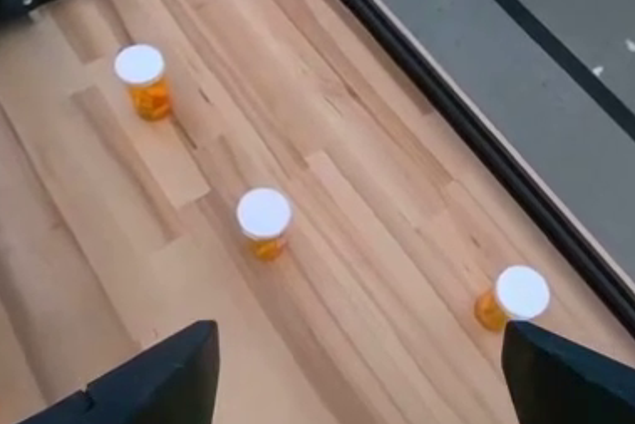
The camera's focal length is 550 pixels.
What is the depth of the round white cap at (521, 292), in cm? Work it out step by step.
Actual size ≈ 4.4 cm
Endpoints: (496, 292), (548, 292)
Apparent size = 548 - 496 = 52 px
Distance from the camera = focal length * actual size / apparent size = 550 * 4.4 / 52 = 46.5 cm
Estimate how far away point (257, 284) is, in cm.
50.7
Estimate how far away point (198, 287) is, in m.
0.502
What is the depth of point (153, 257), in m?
0.510
